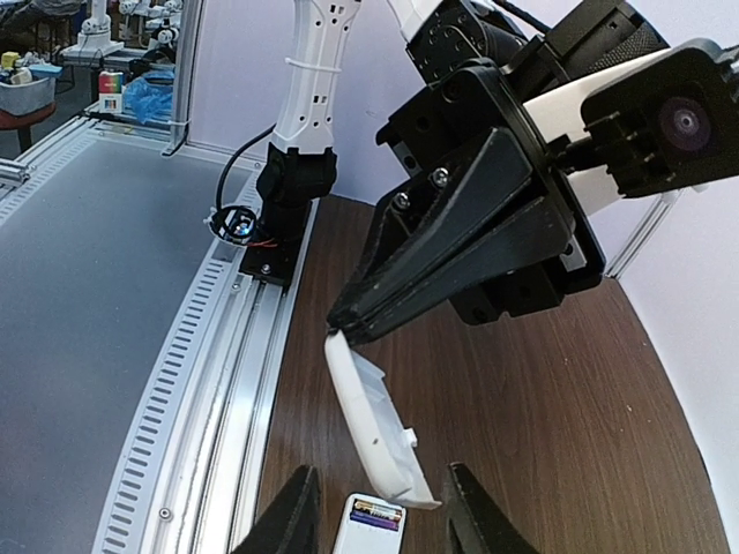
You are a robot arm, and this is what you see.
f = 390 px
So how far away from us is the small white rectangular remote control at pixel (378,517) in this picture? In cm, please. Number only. 30.3
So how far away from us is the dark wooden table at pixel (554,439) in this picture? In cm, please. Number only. 42.8
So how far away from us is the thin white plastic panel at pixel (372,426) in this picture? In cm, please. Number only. 8.0
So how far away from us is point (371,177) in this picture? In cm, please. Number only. 73.4
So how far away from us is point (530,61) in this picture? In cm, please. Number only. 17.8
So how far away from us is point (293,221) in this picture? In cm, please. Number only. 51.5
